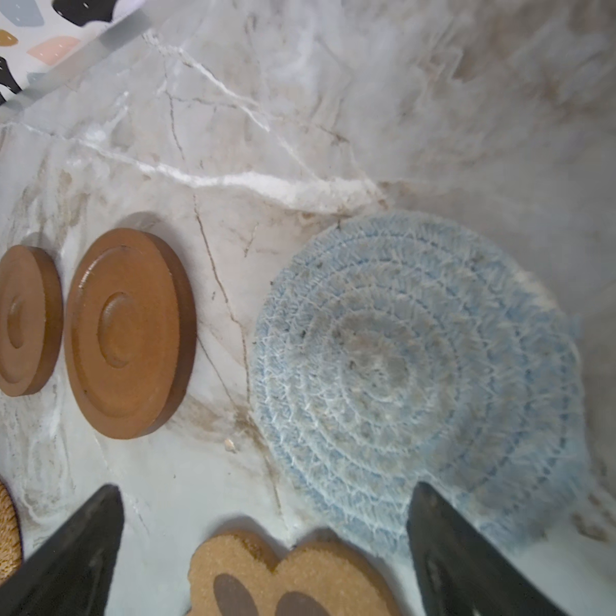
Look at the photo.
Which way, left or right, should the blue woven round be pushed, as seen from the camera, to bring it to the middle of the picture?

left

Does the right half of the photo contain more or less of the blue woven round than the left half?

more

